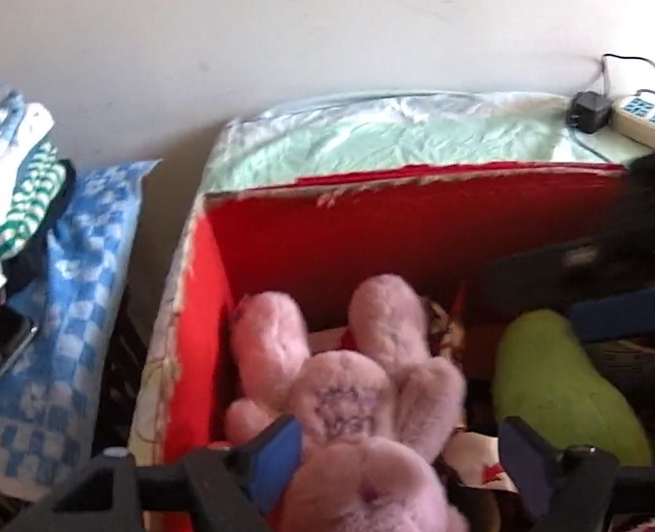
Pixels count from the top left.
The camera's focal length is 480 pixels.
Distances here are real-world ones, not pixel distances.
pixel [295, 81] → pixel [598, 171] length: 43 centimeters
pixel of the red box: [391, 217]
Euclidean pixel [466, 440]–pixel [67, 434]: 28 centimeters
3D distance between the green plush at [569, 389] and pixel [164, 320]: 18 centimeters
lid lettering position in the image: not in view
